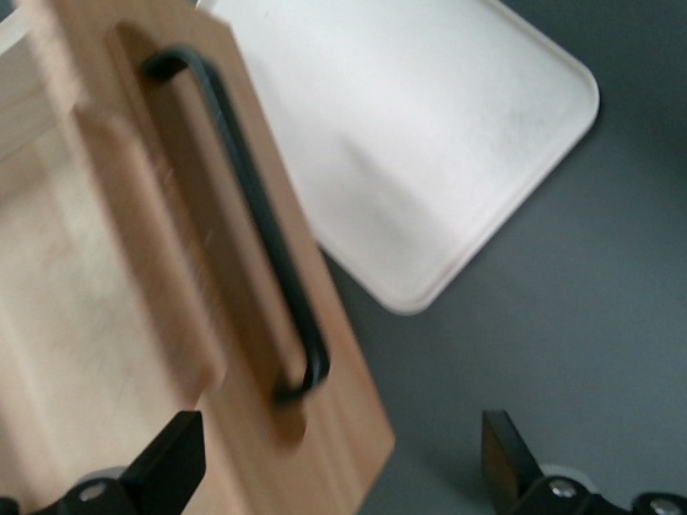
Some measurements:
Locate the drawer with one point.
=> (80, 294)
Where in the image do you see any tray, and how far from the camera (in cm)?
=> (423, 135), 43 cm
Point (69, 383) or point (207, 118), which one's closer? Reply in plain English.
=> Point (207, 118).
how far away is the handle near (264, 226) from the camera in this shot
I need it in cm. A rough figure will do. Reply in plain English.
=> Roughly 20 cm.
